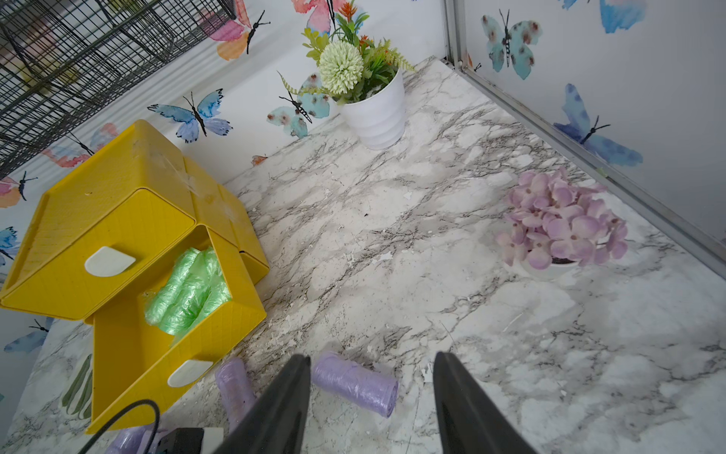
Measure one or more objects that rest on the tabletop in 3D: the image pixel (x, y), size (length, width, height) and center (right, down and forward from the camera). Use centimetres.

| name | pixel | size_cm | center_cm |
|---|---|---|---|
| white potted plant | [558, 226] | [9.7, 8.6, 10.9] | [18.8, 1.2, 26.9] |

